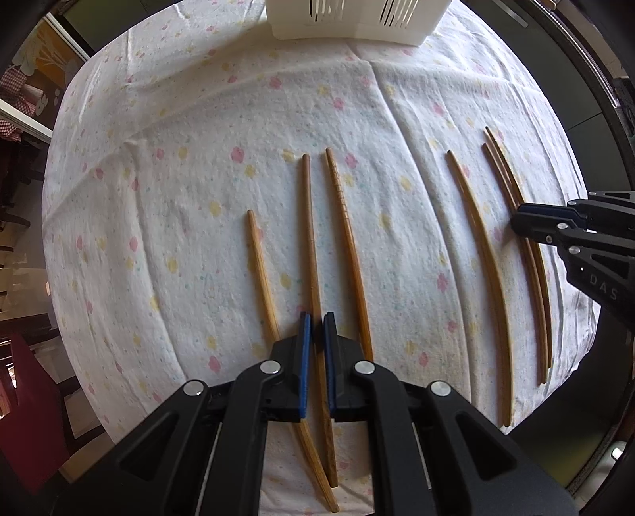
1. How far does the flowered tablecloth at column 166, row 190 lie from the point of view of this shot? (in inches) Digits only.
5.0
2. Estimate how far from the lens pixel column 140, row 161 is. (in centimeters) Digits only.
12.6
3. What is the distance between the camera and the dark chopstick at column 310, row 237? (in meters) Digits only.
0.130
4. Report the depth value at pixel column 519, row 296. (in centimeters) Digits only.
13.7
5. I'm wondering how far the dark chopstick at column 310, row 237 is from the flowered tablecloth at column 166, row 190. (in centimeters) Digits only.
9.5
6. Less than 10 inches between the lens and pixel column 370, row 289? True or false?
true
